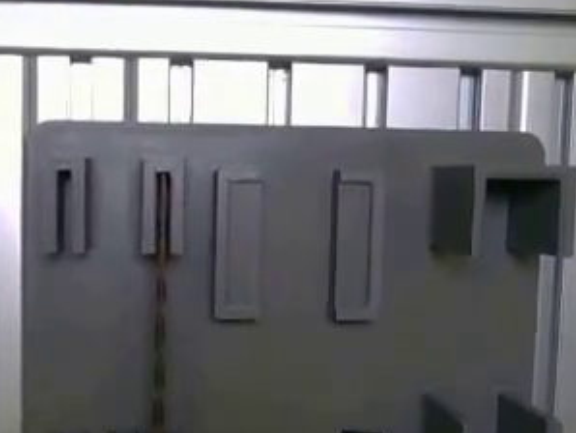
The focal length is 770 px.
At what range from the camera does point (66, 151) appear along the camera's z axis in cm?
28.4

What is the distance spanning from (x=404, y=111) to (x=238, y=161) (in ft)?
0.239

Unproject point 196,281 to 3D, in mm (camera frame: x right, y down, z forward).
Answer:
(-36, 25, 297)

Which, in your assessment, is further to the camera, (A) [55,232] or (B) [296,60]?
(B) [296,60]

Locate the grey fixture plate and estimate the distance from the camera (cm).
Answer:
[285,358], 30.6 cm

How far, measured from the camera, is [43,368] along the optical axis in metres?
0.289

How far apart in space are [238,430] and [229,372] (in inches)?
0.95

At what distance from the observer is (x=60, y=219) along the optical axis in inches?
10.71

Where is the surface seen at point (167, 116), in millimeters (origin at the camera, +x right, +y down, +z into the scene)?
(-48, -39, 302)

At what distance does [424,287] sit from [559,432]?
7.2 cm

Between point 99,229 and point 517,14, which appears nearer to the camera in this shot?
point 99,229

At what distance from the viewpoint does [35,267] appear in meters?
0.287

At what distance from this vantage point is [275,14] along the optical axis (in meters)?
0.310

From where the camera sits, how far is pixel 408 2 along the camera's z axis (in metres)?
0.320

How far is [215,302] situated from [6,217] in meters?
0.090

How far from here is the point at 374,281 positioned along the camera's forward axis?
0.990 feet

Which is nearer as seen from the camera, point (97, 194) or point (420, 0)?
point (97, 194)

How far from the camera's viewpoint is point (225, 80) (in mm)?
306
